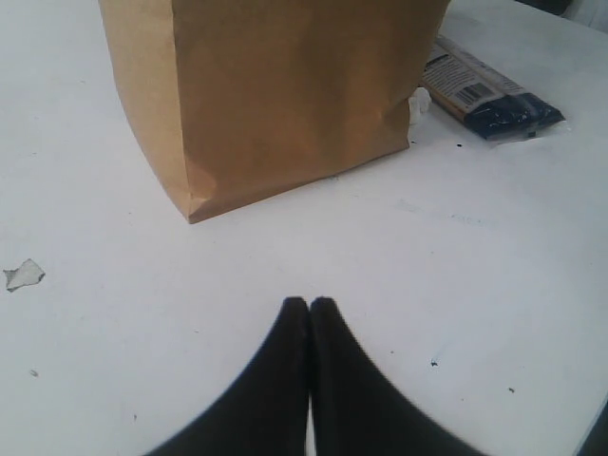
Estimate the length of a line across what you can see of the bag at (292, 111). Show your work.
Physical size ≈ 22.6 cm
Opposite edges: (124, 111), (408, 111)
Size in the image = 408 - 124 = 284 px
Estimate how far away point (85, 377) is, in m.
0.245
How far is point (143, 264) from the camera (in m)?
0.303
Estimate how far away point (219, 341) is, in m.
0.265
